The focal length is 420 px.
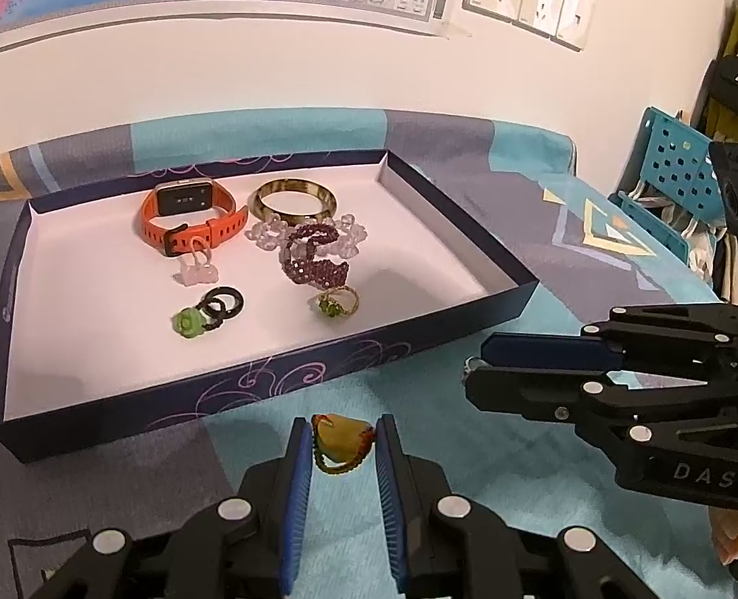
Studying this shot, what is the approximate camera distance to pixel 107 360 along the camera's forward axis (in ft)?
0.57

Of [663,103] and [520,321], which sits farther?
[663,103]

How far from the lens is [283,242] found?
0.863 feet

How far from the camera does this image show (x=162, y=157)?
0.31m

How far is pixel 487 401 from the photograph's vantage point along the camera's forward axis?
153 mm

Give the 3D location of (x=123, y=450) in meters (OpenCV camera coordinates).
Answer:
(-0.104, 0.063, 0.146)

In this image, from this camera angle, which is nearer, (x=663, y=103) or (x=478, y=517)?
(x=478, y=517)

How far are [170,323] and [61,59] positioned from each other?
0.25 m

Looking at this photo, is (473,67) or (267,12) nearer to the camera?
(267,12)

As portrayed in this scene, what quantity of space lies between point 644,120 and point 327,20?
0.75m

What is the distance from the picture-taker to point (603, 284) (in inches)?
12.80

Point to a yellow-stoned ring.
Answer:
(341, 436)

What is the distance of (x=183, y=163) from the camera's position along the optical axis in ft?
1.06

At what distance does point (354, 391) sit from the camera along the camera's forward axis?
19.7 cm

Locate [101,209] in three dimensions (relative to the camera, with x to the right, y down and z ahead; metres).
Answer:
(-0.188, -0.067, 0.247)

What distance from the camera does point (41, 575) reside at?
3.67 inches

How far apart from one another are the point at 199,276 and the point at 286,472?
16.3 cm

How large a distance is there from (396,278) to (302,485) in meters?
0.19
